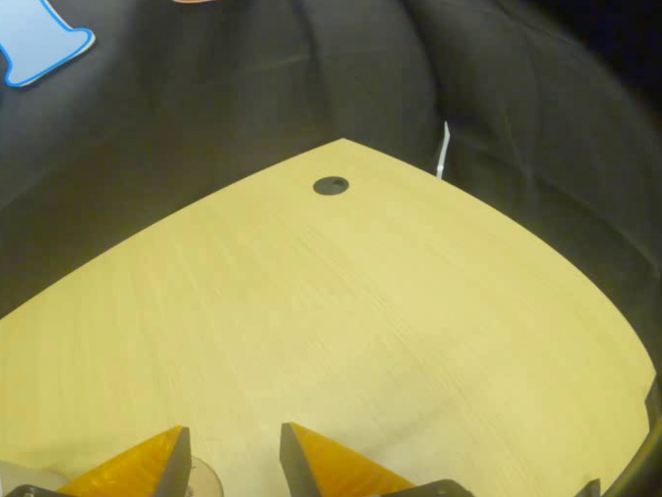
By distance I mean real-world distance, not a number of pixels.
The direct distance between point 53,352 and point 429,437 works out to 44.9 cm.
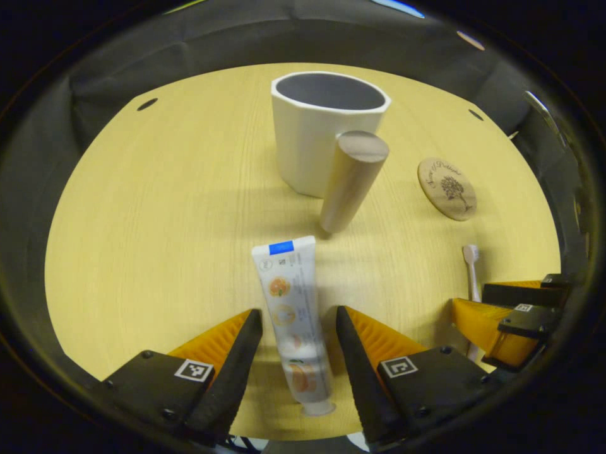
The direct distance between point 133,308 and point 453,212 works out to 34.6 cm.
